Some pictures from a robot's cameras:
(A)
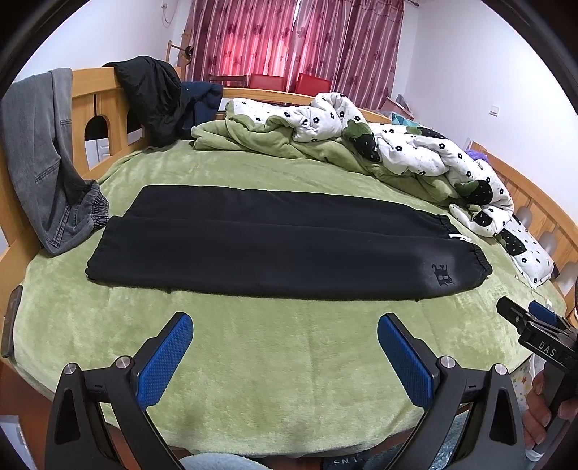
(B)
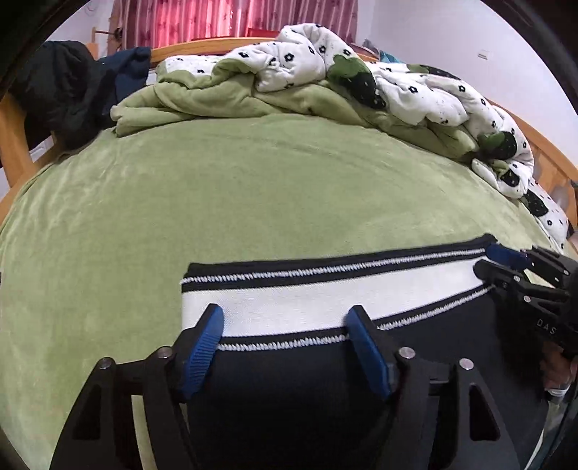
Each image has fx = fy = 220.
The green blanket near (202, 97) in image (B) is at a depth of 41.4 cm.
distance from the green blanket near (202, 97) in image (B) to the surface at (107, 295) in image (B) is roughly 49.1 cm
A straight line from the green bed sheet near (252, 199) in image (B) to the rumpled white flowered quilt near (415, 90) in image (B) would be 53.9 cm long.
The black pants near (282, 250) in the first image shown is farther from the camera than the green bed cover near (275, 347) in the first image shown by 10.8 cm.
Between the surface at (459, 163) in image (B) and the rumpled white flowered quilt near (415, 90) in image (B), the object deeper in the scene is the surface at (459, 163) in image (B).
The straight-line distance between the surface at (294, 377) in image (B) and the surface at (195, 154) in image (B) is 35.0 cm.
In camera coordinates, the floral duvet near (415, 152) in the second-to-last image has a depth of 67.3 cm.
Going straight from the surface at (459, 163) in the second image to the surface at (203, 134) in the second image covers 74.8 cm.
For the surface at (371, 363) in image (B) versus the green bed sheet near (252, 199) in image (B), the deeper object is the green bed sheet near (252, 199) in image (B).
